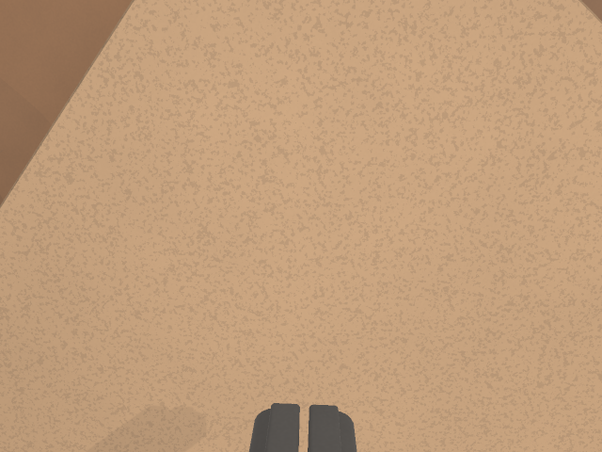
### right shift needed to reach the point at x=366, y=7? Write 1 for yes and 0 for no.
1

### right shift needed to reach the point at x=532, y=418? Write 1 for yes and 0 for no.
1

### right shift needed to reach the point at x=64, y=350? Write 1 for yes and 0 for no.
0

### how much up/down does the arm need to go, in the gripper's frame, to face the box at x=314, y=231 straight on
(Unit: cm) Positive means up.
+3.3

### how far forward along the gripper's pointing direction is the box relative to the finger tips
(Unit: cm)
4.6

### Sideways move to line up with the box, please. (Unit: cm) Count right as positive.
+0.2

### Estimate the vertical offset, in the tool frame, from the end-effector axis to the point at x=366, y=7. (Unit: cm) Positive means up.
+9.4

